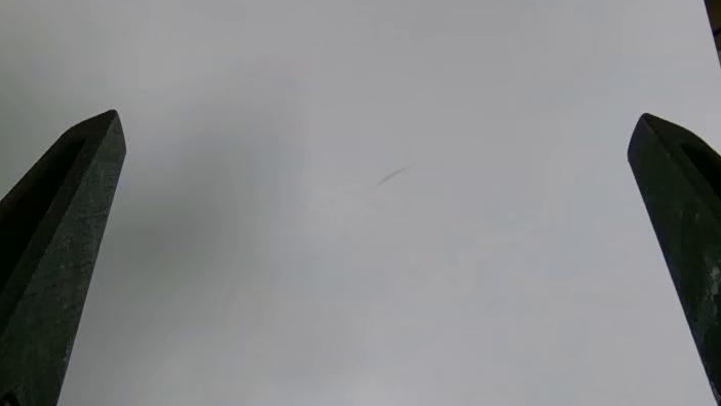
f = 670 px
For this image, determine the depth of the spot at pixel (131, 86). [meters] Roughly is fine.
0.30
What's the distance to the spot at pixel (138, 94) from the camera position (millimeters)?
301
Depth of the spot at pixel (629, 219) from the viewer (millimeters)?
352
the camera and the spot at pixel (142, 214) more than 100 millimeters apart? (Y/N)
Y
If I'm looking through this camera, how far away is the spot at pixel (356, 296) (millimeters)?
310
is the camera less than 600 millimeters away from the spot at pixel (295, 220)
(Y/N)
Y
